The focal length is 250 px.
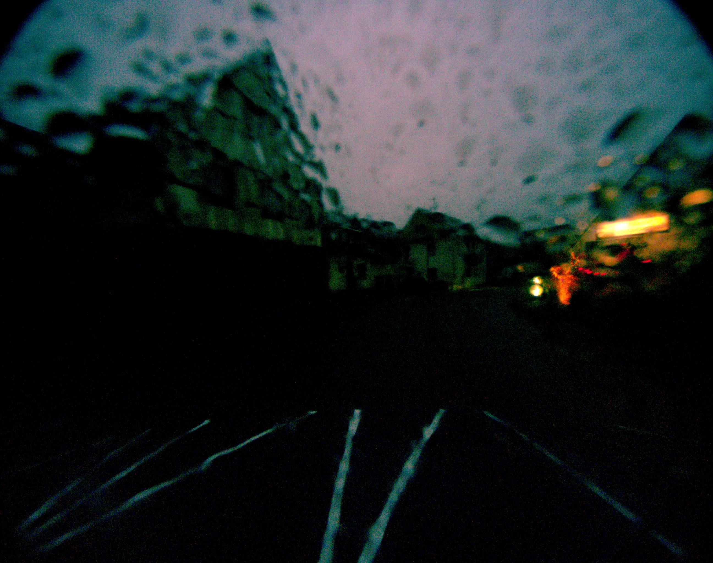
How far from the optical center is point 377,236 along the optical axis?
30159mm

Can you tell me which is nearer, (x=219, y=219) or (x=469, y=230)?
(x=219, y=219)

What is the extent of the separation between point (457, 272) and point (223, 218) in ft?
94.3

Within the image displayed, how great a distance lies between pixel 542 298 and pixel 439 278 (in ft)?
47.6

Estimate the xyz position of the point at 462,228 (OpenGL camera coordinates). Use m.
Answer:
(14.22, 7.52, -33.92)

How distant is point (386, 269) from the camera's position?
26291 mm

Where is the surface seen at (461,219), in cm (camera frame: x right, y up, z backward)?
(1663, 1034, -4011)

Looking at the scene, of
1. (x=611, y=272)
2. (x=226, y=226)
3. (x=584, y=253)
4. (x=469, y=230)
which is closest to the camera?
(x=226, y=226)

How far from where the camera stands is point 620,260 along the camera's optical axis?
37.6 feet

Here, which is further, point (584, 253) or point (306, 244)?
point (584, 253)

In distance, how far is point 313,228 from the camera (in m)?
10.6

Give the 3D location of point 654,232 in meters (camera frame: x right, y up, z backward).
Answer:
(12.53, 2.17, -10.58)

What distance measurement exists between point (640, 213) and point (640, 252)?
1.69 metres

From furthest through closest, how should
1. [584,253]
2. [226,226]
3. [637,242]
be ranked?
[584,253], [637,242], [226,226]

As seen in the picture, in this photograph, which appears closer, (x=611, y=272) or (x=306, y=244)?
(x=306, y=244)

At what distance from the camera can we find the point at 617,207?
11.4 meters

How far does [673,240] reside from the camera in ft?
33.3

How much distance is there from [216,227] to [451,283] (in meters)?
28.6

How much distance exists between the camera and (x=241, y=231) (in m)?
6.93

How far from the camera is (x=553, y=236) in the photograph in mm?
45179

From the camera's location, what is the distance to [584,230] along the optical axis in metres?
12.4

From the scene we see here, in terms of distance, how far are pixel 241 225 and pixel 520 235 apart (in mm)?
57893

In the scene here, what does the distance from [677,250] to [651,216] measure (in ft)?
5.40
